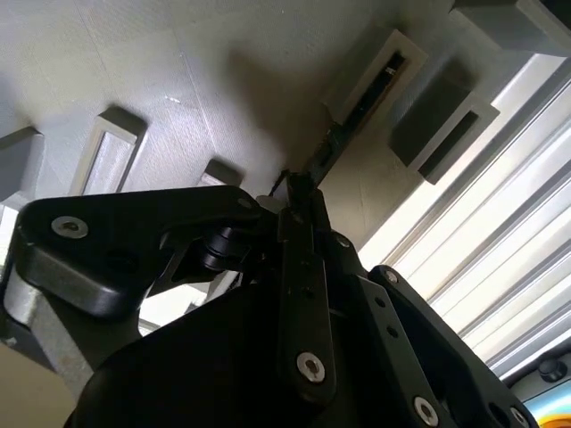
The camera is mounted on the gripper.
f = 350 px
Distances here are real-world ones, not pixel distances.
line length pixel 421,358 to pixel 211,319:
2.3 inches
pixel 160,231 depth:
3.3 inches
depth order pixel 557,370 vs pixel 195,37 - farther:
Pixel 557,370
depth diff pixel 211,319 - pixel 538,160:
-3.8 inches
